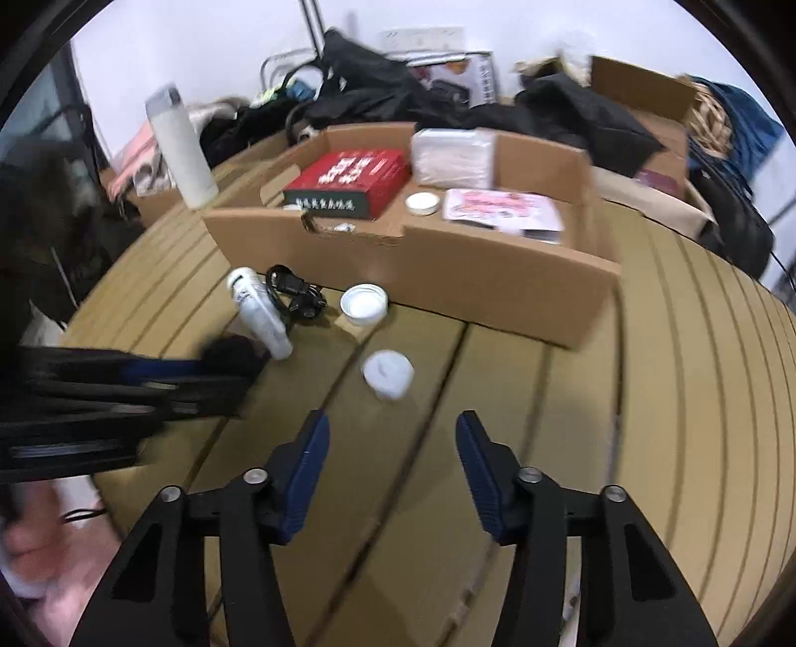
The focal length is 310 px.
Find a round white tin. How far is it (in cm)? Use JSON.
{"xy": [364, 303], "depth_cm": 19.1}
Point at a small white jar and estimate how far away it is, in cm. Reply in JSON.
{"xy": [388, 373], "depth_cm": 17.1}
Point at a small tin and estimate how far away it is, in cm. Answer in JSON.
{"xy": [423, 203], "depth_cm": 27.0}
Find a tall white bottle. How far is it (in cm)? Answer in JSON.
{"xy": [181, 149], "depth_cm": 31.2}
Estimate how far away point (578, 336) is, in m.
0.164
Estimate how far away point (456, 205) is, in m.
0.248
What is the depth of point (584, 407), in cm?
15.5
